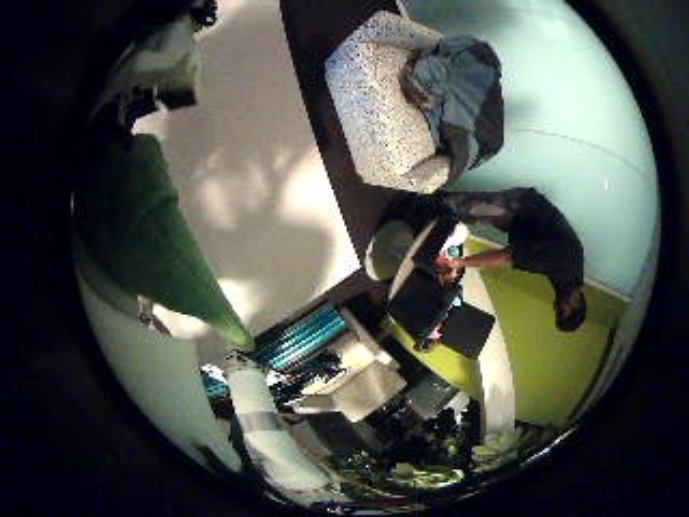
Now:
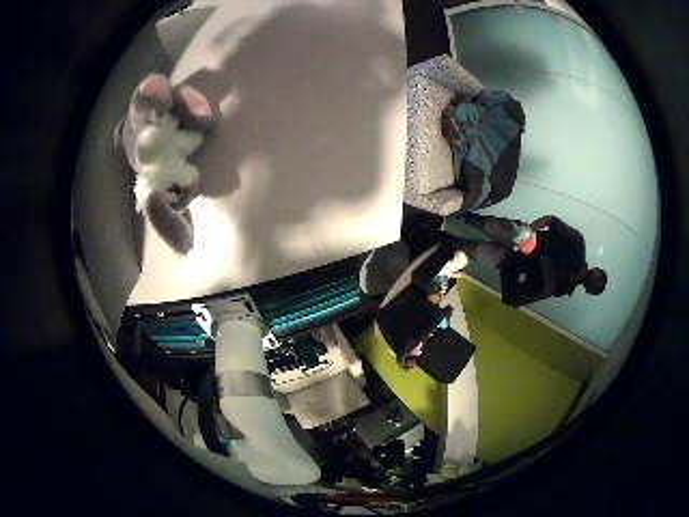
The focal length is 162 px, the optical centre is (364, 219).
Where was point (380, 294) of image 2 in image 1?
[389, 279]
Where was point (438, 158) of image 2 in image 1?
[409, 129]
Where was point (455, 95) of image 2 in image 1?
[410, 53]
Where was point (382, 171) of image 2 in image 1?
[297, 210]
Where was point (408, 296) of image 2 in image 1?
[413, 281]
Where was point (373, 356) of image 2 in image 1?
[401, 336]
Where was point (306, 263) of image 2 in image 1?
[262, 325]
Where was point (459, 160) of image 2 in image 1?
[435, 124]
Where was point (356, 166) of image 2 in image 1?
[259, 223]
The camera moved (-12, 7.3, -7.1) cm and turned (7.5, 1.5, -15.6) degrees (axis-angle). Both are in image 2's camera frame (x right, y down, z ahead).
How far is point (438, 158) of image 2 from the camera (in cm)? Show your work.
Match in image 1: (409, 129)
Lens distortion: too large to triangulate
Depth ≈ 83.2 cm
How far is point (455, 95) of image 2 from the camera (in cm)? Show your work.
Match in image 1: (410, 53)
Lens distortion: too large to triangulate
Depth ≈ 77.1 cm
